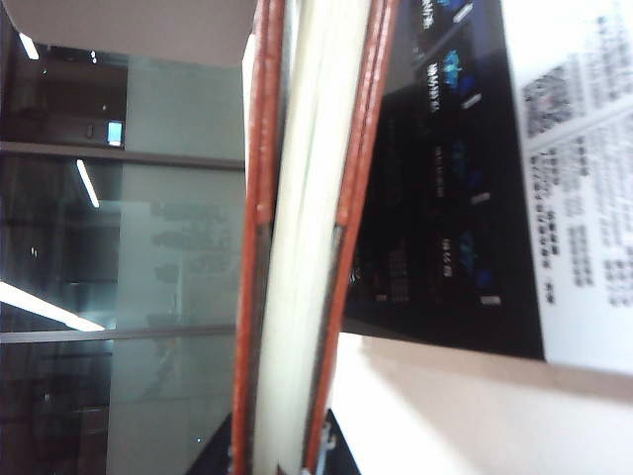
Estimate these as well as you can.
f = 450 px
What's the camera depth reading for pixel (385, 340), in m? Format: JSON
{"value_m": 0.29}

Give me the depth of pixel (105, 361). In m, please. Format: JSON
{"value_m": 2.99}

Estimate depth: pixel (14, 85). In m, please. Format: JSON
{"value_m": 3.19}

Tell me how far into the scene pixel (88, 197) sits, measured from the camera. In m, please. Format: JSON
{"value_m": 3.10}

